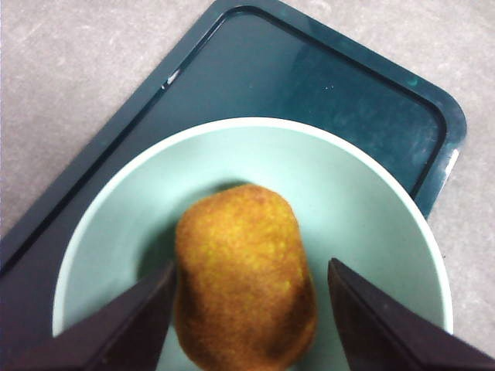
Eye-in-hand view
The horizontal offset in the image from the tool tip to the bowl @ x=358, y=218 is 0.040 m right.
The axial distance from the jaws to the bowl is 0.020 m.
The up/down move of the end effector in its own frame that lines it up with the bowl is 0.011 m up.
